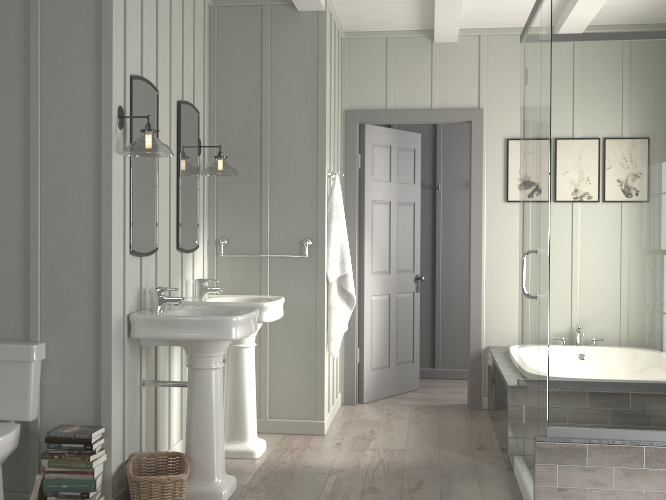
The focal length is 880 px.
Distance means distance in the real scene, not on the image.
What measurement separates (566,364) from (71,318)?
2.16 meters

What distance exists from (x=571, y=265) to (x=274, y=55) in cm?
273

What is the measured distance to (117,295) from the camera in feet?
13.2

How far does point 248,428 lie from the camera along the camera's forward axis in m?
5.05

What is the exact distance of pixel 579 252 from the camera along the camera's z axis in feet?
11.9

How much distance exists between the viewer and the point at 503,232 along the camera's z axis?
648 cm

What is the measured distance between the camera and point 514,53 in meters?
6.45

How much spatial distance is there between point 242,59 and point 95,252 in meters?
2.16

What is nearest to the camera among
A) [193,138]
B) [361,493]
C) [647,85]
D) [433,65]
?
[647,85]

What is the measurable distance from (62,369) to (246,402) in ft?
4.44

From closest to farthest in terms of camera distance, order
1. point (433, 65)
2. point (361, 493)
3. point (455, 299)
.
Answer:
point (361, 493)
point (433, 65)
point (455, 299)

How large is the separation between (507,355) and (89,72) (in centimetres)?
345

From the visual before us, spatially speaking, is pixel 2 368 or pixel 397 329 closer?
pixel 2 368

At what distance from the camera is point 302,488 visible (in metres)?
4.44

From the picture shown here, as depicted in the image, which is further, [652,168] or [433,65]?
[433,65]

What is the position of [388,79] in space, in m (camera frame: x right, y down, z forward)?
(0.41, -1.26, 6.55)

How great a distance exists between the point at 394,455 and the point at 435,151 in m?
3.44

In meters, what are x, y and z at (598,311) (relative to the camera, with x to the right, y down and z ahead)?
(1.07, 0.25, 3.61)

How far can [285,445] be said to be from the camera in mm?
5333

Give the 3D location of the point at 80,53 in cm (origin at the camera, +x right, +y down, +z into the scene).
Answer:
(-113, -88, 392)

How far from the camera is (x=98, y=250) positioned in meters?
3.93

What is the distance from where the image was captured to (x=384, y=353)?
6.88 metres

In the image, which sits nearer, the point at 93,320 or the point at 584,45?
the point at 584,45
